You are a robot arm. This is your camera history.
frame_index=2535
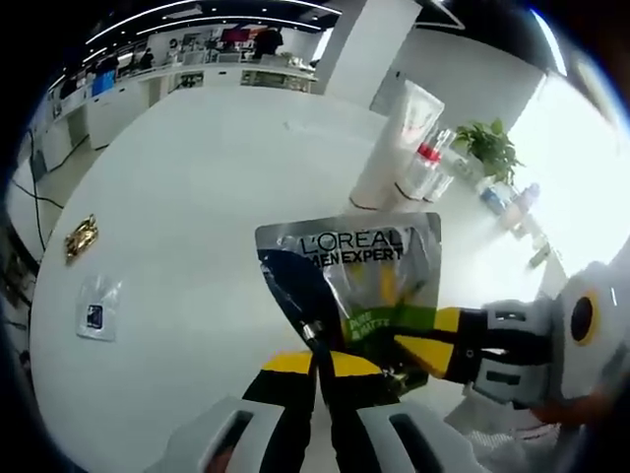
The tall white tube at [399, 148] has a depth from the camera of 17 cm.
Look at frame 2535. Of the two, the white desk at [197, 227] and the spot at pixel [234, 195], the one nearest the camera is the white desk at [197, 227].
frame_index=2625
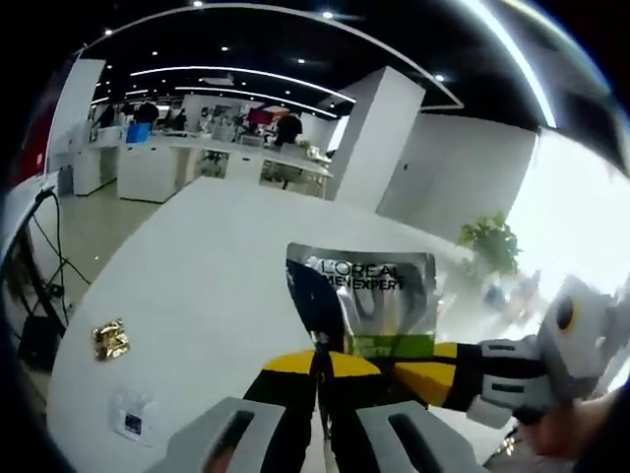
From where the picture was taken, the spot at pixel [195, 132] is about 370 cm away.
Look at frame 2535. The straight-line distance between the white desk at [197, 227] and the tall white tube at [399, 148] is 22 cm.
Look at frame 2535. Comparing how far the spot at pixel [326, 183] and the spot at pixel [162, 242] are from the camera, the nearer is the spot at pixel [162, 242].
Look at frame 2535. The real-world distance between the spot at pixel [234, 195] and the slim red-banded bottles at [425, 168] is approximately 22 cm.
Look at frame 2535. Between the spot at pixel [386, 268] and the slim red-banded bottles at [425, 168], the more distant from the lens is the slim red-banded bottles at [425, 168].
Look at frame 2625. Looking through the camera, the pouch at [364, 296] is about 14 cm away.
